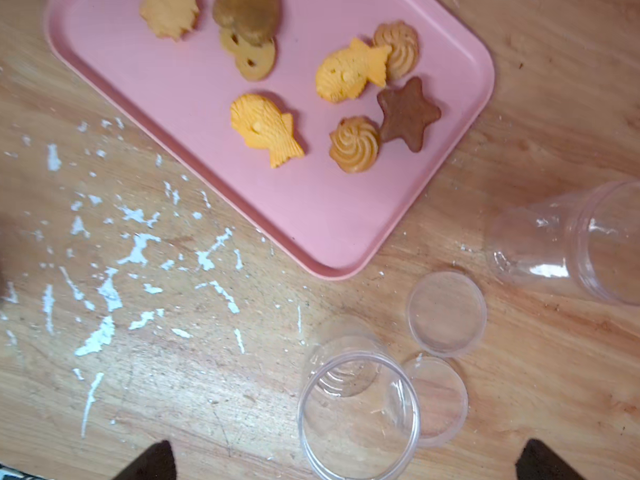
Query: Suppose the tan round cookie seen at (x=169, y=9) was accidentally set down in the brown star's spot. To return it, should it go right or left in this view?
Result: left
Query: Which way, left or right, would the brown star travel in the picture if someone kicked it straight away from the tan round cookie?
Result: right
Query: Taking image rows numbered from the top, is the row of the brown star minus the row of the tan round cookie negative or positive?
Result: positive
